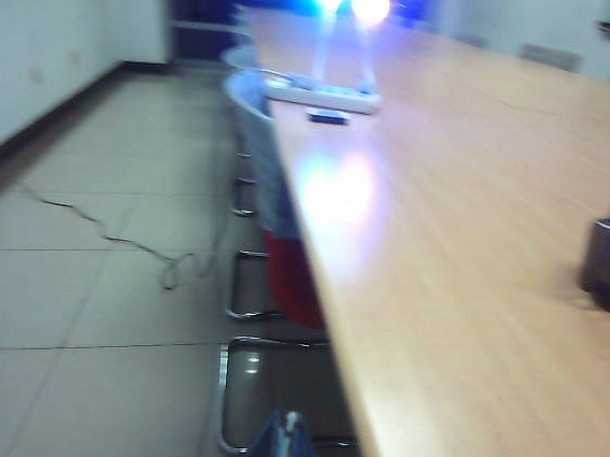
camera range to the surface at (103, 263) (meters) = 1.98
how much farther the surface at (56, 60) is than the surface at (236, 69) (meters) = 2.25
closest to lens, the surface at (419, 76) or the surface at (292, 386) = surface at (292, 386)
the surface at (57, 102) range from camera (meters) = 3.65
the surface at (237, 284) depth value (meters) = 1.90
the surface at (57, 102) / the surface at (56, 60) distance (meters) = 0.30
